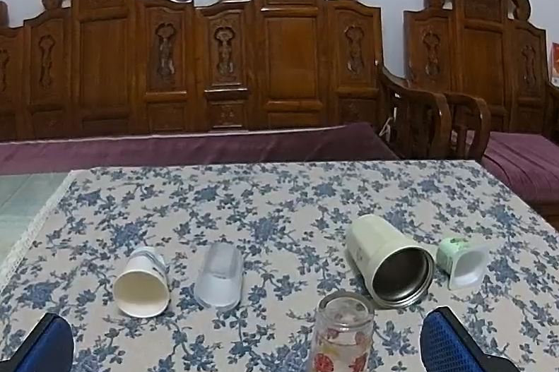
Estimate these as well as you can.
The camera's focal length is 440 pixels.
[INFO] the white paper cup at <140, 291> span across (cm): 6.6
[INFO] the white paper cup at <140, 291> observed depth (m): 0.519
